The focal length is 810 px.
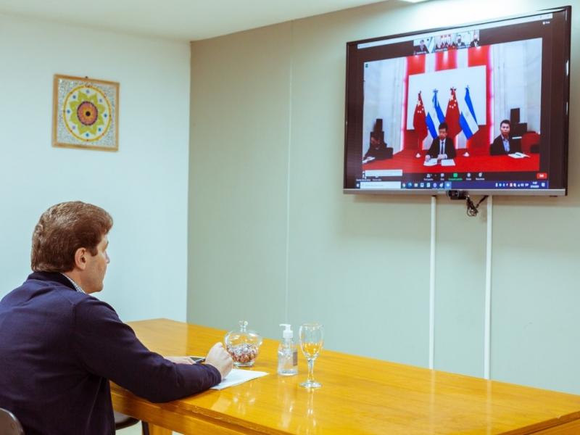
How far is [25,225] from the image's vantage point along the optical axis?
16.7ft

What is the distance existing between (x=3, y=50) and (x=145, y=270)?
68.3 inches

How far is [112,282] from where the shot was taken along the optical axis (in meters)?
5.46

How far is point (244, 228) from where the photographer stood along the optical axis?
5391 mm

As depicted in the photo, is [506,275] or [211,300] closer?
[506,275]

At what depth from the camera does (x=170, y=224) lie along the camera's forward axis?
5777 mm

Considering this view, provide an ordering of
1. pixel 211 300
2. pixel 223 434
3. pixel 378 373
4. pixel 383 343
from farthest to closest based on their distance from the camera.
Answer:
pixel 211 300
pixel 383 343
pixel 378 373
pixel 223 434

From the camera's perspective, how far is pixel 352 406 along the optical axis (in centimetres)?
220

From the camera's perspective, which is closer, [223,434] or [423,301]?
[223,434]

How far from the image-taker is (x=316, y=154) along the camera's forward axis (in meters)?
4.92

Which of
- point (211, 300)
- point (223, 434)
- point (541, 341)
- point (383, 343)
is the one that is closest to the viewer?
point (223, 434)

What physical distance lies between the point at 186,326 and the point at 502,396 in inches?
61.5

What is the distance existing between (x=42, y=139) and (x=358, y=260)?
217cm

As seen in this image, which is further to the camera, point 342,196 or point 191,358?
point 342,196

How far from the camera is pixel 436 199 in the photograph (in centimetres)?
430

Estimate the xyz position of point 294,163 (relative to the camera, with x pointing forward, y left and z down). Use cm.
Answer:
(506, -3, -34)

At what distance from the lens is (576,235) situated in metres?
3.76

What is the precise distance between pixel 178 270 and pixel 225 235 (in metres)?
0.53

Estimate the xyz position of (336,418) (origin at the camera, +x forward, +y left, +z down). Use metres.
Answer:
(2.06, -0.12, 0.52)

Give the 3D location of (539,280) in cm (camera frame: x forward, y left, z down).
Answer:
(390, -121, 31)

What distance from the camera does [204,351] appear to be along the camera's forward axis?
2.93 m

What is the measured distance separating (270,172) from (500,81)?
1754 millimetres

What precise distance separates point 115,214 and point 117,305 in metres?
0.62
